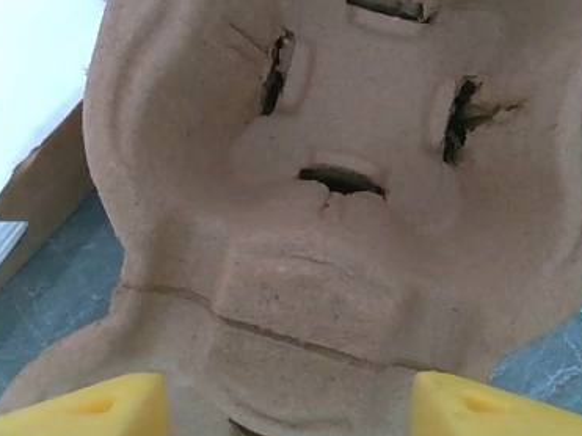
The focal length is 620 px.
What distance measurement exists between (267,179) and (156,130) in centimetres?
3.5

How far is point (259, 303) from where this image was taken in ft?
0.366

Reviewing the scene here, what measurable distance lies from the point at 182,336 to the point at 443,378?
53mm

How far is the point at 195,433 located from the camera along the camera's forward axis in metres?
0.153

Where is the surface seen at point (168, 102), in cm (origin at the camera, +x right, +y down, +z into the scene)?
(-2.4, -2.3, 11.9)

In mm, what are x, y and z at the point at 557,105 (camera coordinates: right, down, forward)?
(50, -21, 113)

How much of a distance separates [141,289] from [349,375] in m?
0.041

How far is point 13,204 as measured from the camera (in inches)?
6.24

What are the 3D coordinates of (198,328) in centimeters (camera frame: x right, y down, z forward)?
(-1.8, 2.1, 12.0)

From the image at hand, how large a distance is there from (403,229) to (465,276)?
2.3 cm

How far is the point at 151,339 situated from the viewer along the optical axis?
0.118 metres

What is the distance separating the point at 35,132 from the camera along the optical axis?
0.502ft

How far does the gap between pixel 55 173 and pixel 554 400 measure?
165mm

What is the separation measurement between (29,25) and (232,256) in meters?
0.088

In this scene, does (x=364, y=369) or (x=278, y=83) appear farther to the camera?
(x=278, y=83)

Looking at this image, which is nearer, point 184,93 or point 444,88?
point 184,93

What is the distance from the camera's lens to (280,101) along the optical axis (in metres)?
0.150

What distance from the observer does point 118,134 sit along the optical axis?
114 mm

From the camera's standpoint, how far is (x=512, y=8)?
0.437 ft

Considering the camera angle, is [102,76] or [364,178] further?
[364,178]

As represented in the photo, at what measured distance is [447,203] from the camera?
0.488 ft
